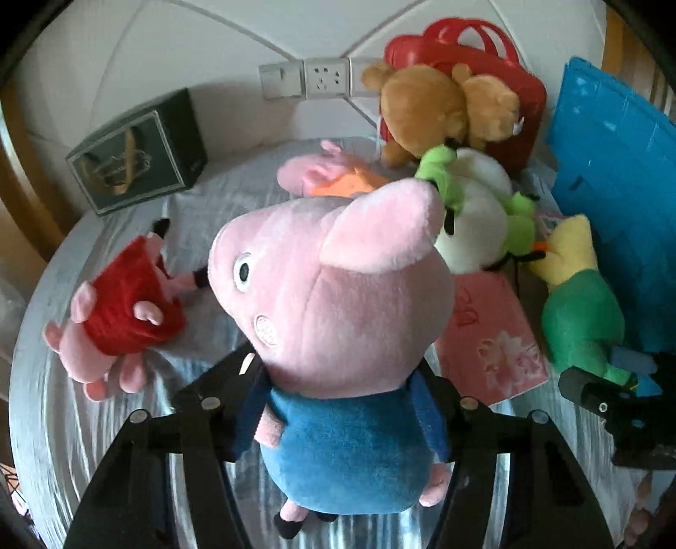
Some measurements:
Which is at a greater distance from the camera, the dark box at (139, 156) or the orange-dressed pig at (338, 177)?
dark box
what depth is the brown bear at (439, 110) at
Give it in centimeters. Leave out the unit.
21.3
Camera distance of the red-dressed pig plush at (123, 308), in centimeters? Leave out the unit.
16.4
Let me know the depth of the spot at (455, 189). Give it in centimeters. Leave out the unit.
20.2
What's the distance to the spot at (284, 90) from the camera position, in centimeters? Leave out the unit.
36.7
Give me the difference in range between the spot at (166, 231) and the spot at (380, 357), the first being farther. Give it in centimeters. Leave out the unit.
15.2
